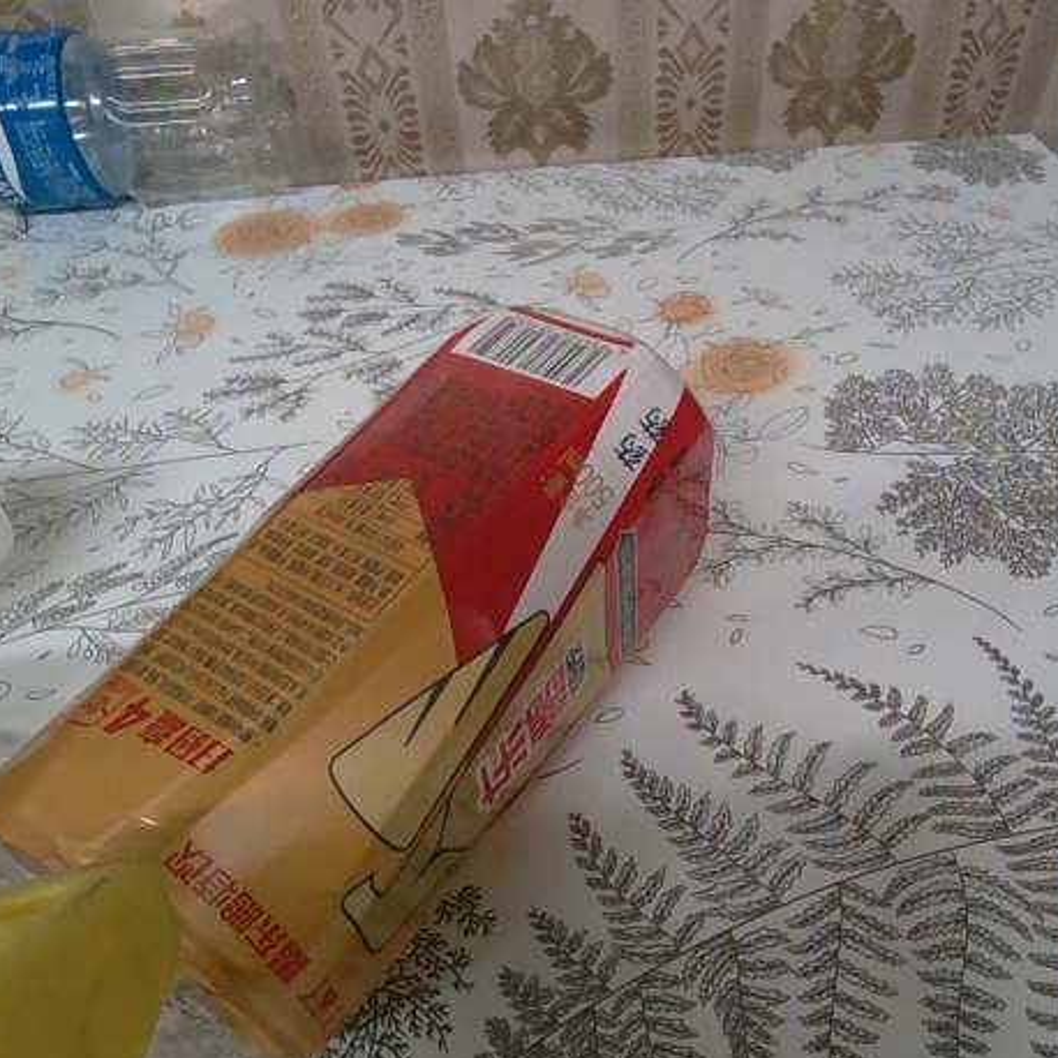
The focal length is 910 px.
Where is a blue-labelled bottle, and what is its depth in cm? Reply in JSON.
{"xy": [38, 116], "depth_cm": 33.1}
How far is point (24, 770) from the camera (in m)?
0.122
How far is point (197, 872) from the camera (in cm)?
11.5
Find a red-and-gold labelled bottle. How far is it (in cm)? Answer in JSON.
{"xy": [419, 624], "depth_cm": 14.0}
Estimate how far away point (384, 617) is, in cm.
13.9
